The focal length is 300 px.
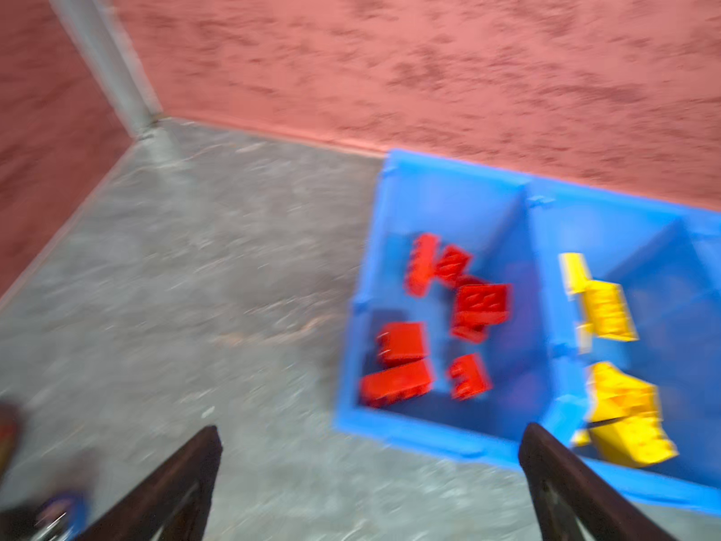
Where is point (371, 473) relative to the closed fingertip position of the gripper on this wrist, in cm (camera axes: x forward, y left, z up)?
(16.8, -0.7, -11.3)

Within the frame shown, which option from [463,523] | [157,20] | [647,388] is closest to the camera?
[463,523]

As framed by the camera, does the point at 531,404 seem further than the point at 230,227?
No

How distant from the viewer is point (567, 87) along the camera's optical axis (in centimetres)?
37.7

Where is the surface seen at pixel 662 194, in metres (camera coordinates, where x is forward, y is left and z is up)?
(0.471, -0.484, 0.114)

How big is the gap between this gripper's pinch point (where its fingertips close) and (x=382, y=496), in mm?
205

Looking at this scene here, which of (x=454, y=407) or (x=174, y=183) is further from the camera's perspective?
(x=174, y=183)

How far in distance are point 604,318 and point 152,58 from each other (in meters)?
0.672

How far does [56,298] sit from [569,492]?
0.450 m

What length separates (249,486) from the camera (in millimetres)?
255

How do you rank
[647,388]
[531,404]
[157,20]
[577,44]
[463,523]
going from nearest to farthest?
[531,404] < [463,523] < [647,388] < [577,44] < [157,20]

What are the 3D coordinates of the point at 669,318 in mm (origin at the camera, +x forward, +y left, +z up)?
(282, -296, -42)

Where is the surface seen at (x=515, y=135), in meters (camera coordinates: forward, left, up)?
(0.440, -0.229, 0.185)

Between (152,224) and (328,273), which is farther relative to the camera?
(152,224)

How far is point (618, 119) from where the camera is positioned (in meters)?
0.395

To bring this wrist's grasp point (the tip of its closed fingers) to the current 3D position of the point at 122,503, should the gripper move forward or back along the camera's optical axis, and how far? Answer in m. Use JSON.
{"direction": "back", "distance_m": 0.027}

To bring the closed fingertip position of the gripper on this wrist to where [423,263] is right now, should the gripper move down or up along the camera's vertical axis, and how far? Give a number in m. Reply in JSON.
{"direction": "up", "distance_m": 0.057}

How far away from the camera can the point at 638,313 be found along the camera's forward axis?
0.316m

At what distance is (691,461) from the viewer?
0.240 metres

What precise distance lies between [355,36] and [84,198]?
17.25 inches

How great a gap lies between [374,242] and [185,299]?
0.737 feet

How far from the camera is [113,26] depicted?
419 mm

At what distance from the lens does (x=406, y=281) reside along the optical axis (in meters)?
0.346

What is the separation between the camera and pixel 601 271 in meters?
0.362

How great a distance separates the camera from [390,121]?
45.9 cm

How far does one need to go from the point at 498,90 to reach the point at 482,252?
205 mm

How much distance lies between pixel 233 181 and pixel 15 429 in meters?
0.313
